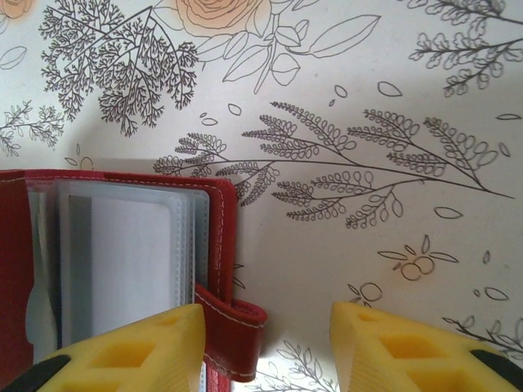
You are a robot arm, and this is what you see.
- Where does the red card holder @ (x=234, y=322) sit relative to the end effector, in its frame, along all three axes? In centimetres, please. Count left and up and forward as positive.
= (1.0, -0.3, 0.1)
